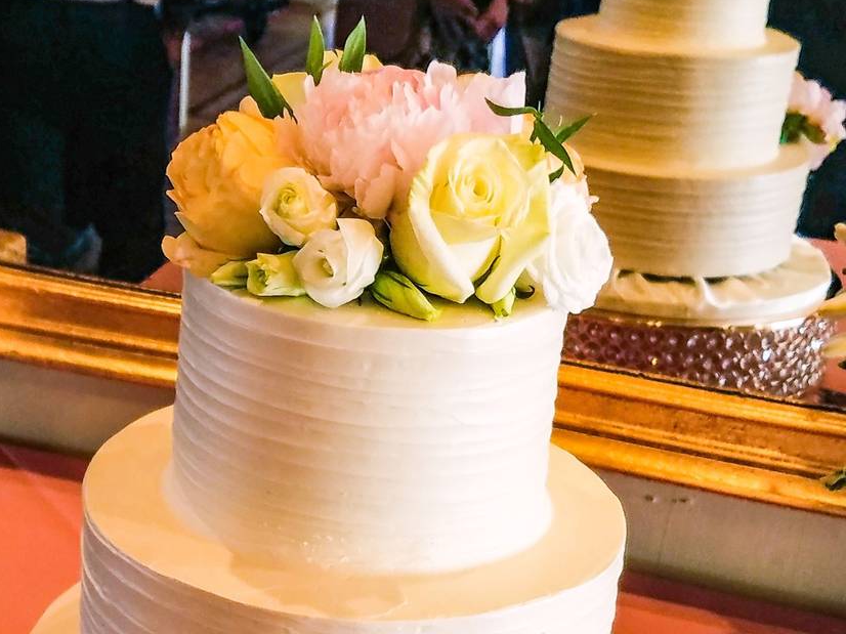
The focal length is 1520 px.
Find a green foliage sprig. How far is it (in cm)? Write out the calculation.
Position in the image: (545, 133)
Endpoints: (485, 99), (576, 168)
Span in pixels = √((576 - 485)² + (168 - 99)²) = 114 px
Physical span ≈ 4.5 cm
Distance = focal length · physical span / span in pixels = 1520 · 4.5 / 114 = 60.0 cm
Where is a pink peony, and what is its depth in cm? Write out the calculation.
Position in the image: (391, 126)
Endpoints: (283, 151), (524, 89)
Span in pixels = √((524 - 283)² + (151 - 89)²) = 249 px
Physical span ≈ 10.0 cm
Distance = focal length · physical span / span in pixels = 1520 · 10.0 / 249 = 61.0 cm
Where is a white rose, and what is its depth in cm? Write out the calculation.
Position in the image: (473, 217)
Endpoints: (424, 289), (526, 139)
Span in pixels = √((526 - 424)² + (289 - 139)²) = 181 px
Physical span ≈ 7.0 cm
Distance = focal length · physical span / span in pixels = 1520 · 7.0 / 181 = 58.8 cm
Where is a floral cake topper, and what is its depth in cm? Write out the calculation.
Position in the image: (388, 188)
Endpoints: (170, 167), (594, 219)
Span in pixels = √((594 - 170)² + (219 - 167)²) = 427 px
Physical span ≈ 17.0 cm
Distance = focal length · physical span / span in pixels = 1520 · 17.0 / 427 = 60.5 cm
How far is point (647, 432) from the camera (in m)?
0.896
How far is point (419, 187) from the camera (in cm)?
57.8
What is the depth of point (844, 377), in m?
0.869
